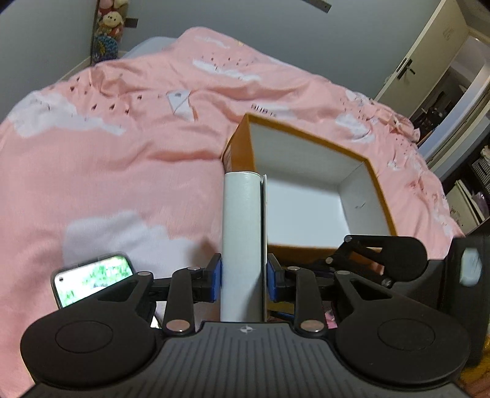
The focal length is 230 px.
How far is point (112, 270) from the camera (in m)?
0.154
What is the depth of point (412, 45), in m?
1.336
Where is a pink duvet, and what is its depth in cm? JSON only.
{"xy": [122, 159], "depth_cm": 25.1}
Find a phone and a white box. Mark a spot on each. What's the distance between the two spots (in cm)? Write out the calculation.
Phone: at (92, 280), depth: about 13.8 cm
White box: at (242, 236), depth: about 13.4 cm
Gap across the image: about 12.4 cm
Depth gap = 13.8 - 13.4 = 0.4 cm
Straight-line distance = sqrt(gap across the image^2 + depth gap^2) = sqrt(12.4^2 + 0.4^2) = 12.4 cm
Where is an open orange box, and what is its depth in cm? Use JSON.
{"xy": [374, 182], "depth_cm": 42.8}
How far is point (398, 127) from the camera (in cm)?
107.1
